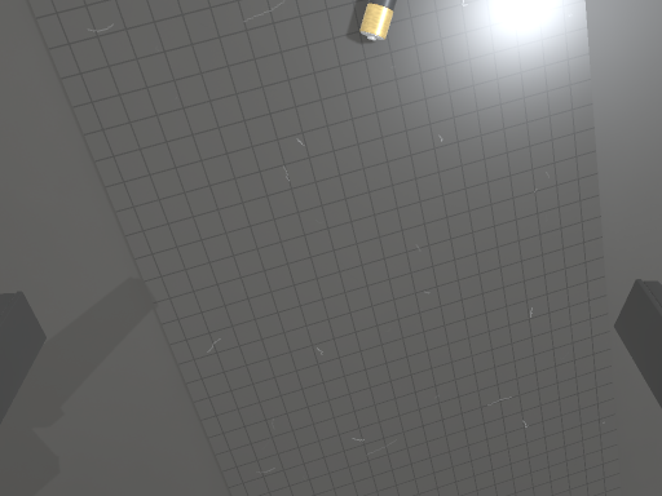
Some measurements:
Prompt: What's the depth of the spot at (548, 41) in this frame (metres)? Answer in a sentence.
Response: The camera sees the spot at (548, 41) at a depth of 0.221 meters.

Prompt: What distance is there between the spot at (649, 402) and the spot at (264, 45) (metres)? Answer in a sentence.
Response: In the real scene, the spot at (649, 402) and the spot at (264, 45) are separated by 0.279 meters, point to point.

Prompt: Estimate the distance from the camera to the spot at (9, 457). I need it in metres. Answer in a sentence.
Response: The camera's distance to the spot at (9, 457) comes out to 0.245 meters.

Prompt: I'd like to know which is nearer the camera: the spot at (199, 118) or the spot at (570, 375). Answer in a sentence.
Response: The nearer to the camera, of the spot at (199, 118) and the spot at (570, 375), is the spot at (199, 118).

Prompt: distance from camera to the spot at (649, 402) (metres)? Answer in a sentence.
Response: The camera depth at the spot at (649, 402) is 0.295 meters.

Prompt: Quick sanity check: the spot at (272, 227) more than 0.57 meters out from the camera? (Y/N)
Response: N

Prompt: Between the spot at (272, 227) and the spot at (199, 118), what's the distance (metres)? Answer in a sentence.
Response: The straight-line distance between the spot at (272, 227) and the spot at (199, 118) is 0.054 meters.

